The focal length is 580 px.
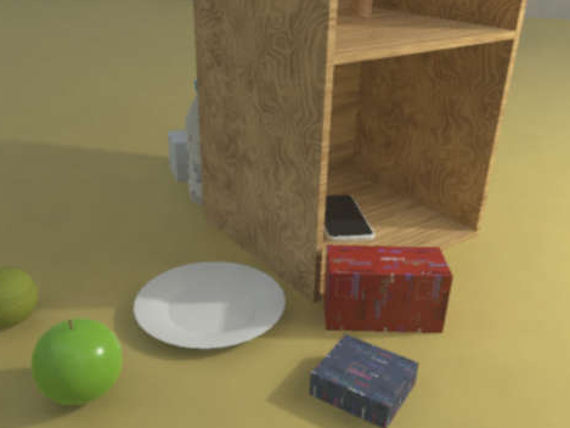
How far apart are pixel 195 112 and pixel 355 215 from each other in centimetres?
28.9

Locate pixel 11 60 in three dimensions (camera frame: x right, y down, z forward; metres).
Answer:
(-0.888, -0.499, 1.896)

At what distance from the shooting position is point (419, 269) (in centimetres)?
63.1

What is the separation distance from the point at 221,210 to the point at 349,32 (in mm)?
304

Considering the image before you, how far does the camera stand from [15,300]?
0.618 meters

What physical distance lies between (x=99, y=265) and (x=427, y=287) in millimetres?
424

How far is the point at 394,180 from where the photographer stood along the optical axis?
0.975m

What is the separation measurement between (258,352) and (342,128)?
50.0 centimetres

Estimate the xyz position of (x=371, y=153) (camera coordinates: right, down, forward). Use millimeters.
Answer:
(148, -103, 1005)

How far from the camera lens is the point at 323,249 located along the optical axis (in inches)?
31.58

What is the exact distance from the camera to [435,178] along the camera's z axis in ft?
2.956

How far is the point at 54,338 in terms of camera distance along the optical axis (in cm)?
51.7

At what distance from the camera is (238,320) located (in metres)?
0.661

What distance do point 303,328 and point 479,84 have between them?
1.360 feet

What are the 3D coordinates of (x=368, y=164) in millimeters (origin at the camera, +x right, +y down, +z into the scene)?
(146, -85, 1017)

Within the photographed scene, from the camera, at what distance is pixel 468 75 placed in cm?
81.0

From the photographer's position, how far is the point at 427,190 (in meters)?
0.921

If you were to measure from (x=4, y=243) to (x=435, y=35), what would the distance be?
2.090ft
